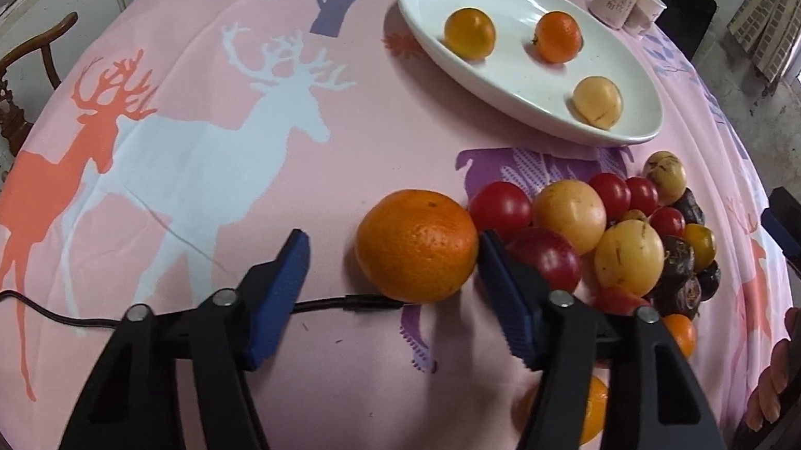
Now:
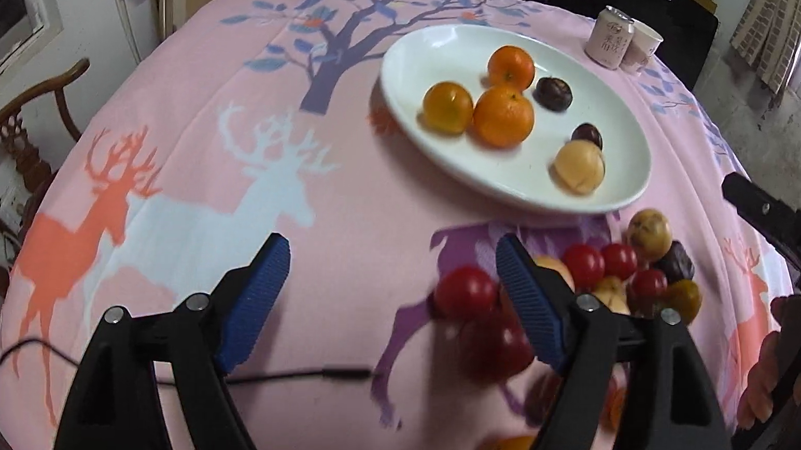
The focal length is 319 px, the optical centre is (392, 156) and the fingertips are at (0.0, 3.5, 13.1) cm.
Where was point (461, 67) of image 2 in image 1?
[475, 4]
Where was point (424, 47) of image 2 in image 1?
out of view
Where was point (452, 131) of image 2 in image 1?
[474, 56]
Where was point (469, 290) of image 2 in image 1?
[504, 210]
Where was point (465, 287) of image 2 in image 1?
[500, 206]
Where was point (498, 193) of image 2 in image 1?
[525, 113]
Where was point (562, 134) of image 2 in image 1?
[576, 74]
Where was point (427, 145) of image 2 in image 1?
[453, 64]
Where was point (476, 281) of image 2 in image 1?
[511, 200]
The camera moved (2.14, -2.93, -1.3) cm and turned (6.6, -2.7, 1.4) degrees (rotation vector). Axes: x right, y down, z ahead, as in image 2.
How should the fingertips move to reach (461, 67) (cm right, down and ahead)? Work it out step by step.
Same point in image 1: (475, 4)
Lens distortion: too large to triangulate
Depth by eye ≈ 31.1 cm
Right of the camera ≈ 7.0 cm
Down from the camera ≈ -9.1 cm
Offset = (right, down, depth) − fingertips = (7.0, -9.1, 31.1) − (0.0, 3.5, 13.1) = (7.0, -12.6, 18.0) cm
If I closed now, would that point be between the fingertips? no
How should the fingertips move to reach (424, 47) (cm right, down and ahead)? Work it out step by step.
Same point in image 1: out of view, so can't triangulate
Depth by eye ≈ 30.4 cm
Right of the camera ≈ 3.3 cm
Down from the camera ≈ -10.9 cm
Offset = (right, down, depth) − fingertips = (3.3, -10.9, 30.4) − (0.0, 3.5, 13.1) = (3.3, -14.4, 17.3) cm
If I closed now, would that point be between the fingertips? no
